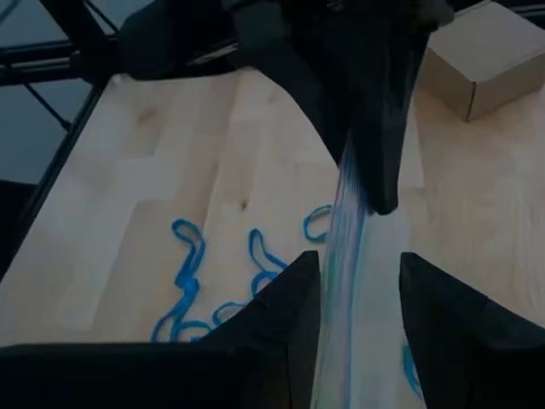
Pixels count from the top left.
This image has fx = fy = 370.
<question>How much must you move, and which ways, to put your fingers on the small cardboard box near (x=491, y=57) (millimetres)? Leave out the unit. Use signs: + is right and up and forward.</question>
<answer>156, 66, 294</answer>
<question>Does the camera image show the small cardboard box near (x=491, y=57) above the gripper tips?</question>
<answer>yes</answer>
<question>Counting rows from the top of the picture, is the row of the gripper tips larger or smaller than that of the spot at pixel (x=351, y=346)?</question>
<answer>smaller</answer>
